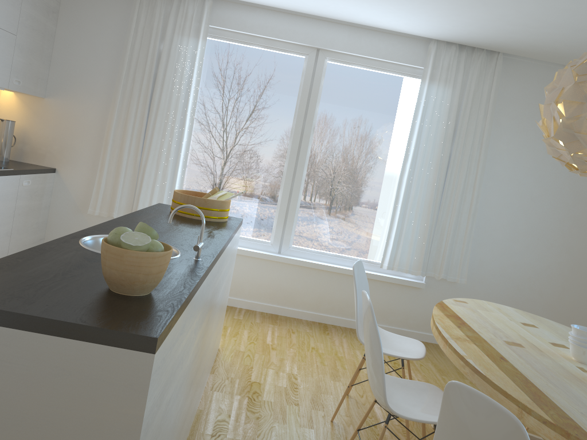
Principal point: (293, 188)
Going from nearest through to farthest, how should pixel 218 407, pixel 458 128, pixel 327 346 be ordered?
1. pixel 218 407
2. pixel 327 346
3. pixel 458 128

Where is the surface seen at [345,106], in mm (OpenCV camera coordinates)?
(483, -753, 4673)

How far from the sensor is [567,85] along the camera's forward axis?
88.7 inches

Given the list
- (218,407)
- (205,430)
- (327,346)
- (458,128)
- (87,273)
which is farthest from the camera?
(458,128)

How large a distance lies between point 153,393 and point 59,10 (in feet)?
13.8

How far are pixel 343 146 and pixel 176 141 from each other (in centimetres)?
151

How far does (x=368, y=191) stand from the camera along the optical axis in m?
4.72

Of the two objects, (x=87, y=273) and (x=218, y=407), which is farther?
(x=218, y=407)

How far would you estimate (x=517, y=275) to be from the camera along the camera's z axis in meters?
4.69

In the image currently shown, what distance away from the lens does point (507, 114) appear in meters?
4.61

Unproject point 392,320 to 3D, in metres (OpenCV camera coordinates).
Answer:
(0.92, 1.23, 4.70)

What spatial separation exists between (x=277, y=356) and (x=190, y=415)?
1.35 metres

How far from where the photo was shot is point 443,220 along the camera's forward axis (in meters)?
4.58

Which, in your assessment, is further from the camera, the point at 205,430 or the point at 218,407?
the point at 218,407

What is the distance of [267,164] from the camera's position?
4692 millimetres

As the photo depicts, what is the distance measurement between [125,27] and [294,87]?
1.59 m

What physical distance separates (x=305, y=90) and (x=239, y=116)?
2.13ft

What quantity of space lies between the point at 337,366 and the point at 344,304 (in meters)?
1.01

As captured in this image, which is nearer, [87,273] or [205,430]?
[87,273]

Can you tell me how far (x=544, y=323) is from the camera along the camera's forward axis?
3.11m

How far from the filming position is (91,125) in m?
4.56

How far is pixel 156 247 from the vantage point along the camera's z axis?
4.90 ft

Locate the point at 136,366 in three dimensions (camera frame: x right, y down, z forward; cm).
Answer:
(-37, 42, 120)
